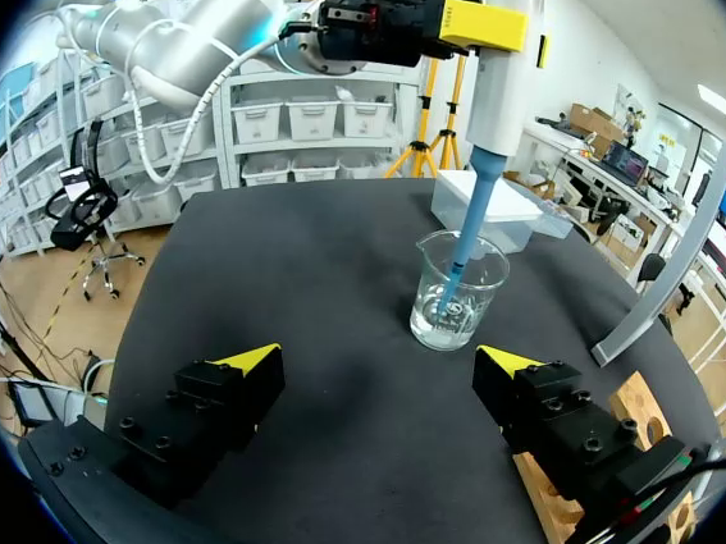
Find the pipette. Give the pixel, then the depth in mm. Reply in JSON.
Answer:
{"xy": [493, 83], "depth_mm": 98}

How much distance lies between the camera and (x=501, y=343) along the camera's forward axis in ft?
0.719

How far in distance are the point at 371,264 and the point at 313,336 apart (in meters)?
0.110

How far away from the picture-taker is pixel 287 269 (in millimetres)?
281

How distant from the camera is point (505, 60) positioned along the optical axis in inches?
3.41

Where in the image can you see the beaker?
[455, 293]

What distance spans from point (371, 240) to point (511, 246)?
184 millimetres

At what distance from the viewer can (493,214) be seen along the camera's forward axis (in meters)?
0.269

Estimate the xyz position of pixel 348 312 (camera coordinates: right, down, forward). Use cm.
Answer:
(-1.3, 3.7, 24.2)

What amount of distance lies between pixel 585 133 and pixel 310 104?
2.804 m

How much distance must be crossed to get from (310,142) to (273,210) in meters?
1.247

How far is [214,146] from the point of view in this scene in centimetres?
133.3

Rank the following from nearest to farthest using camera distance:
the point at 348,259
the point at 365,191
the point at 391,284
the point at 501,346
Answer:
the point at 501,346 → the point at 391,284 → the point at 348,259 → the point at 365,191

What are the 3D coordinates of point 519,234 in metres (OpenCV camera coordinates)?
(0.201, -0.046, 0.305)

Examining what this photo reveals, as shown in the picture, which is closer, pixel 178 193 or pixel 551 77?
pixel 178 193

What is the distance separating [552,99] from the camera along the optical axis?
1857 mm

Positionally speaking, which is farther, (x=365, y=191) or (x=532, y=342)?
(x=365, y=191)

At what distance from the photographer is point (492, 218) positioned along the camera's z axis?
27.0 centimetres

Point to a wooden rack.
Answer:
(631, 408)

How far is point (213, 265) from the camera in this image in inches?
10.85
